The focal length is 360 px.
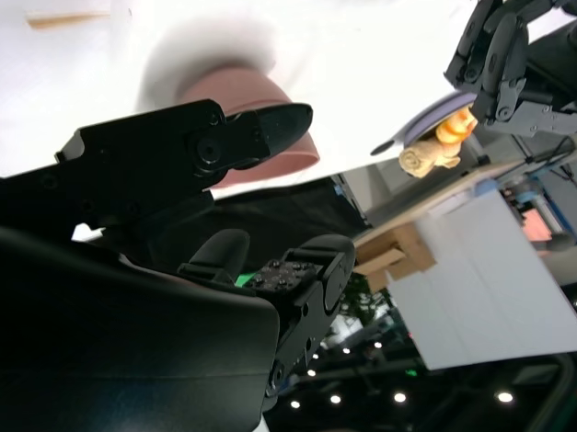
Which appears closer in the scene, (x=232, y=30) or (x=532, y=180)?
(x=232, y=30)

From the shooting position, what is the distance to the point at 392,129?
722 millimetres

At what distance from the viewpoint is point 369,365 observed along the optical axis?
3.891 m

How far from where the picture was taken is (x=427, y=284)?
89.62 inches

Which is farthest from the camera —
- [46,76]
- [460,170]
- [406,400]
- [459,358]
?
[406,400]

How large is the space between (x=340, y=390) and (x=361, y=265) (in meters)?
2.401

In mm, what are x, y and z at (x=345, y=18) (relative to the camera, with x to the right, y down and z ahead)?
(54, -186, 340)

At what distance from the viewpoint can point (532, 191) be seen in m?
2.110

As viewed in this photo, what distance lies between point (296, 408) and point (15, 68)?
4.438 meters

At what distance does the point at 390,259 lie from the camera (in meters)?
2.183

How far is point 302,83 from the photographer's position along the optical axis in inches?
16.13

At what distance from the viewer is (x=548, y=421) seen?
2.393 meters

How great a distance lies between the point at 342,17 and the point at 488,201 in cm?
199.8

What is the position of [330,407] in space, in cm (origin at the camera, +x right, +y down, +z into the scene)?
(45.9, 208.8, 391.9)

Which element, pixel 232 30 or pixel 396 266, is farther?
pixel 396 266

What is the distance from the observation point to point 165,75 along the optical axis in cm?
30.0

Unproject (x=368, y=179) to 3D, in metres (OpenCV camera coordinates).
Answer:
(0.477, -0.217, 2.169)

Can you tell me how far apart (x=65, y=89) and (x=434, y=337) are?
2.466 meters

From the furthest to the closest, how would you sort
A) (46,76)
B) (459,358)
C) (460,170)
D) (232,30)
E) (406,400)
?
(406,400), (459,358), (460,170), (232,30), (46,76)

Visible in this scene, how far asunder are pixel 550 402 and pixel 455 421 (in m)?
0.889

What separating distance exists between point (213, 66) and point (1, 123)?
0.168m

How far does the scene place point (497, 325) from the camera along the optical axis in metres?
2.075

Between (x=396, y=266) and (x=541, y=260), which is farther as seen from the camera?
(x=396, y=266)
